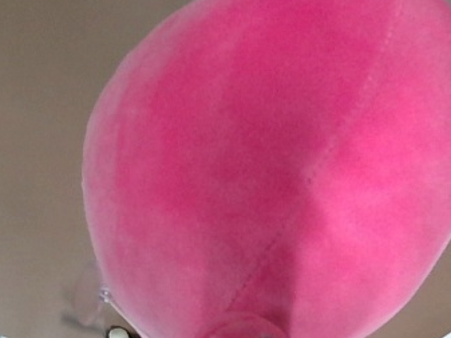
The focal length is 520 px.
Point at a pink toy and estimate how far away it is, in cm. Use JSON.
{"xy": [284, 144], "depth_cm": 13.2}
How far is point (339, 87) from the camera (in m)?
0.135
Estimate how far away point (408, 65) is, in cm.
14.0
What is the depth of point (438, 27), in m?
0.146
